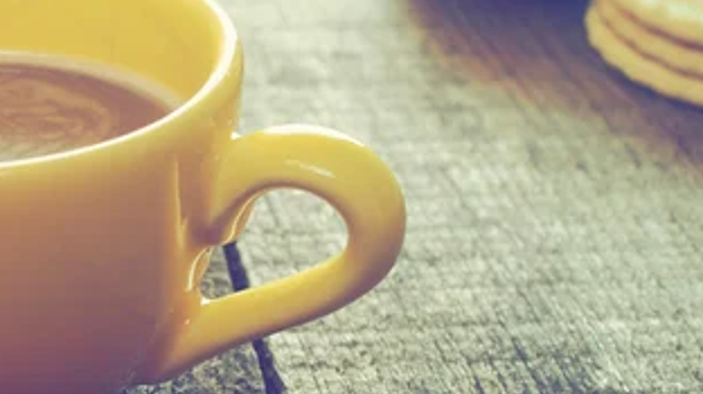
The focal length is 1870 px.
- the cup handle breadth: 3 cm
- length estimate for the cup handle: 5 cm
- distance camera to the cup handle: 30 cm
